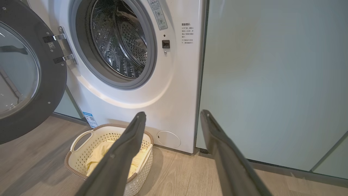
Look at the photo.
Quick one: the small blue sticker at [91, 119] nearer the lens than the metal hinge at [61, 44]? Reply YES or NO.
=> NO
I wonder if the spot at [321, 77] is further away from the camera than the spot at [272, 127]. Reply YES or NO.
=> NO
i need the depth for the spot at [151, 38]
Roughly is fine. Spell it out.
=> thirty-seven centimetres
